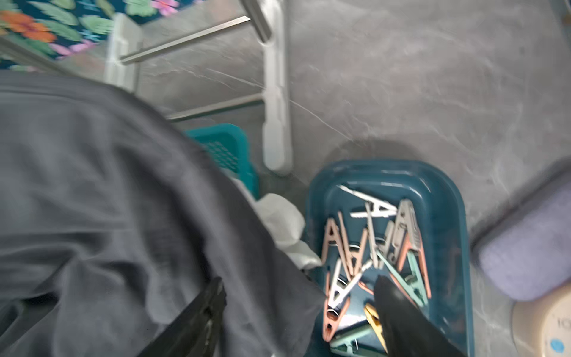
What's the hand-relative offset to the shirt located at (x=108, y=185), in meters? Reply in plain English.
Answer:
About 0.120 m to the left, 0.025 m up and 0.047 m forward.
Would the hand remain short of the clothespins located at (x=370, y=247) following a 0.2 m forward move along its axis?
Answer:
Nope
can u tell if the tray located at (x=445, y=198) is left or right of gripper
Answer in a sentence.
Answer:
The answer is right.
if the hand moves 0.07 m straight ahead, does it still fall short of the tray located at (x=445, y=198)
Answer:
Yep
The clothespins located at (x=370, y=247) — left of the gripper or not?
Answer:
Nope
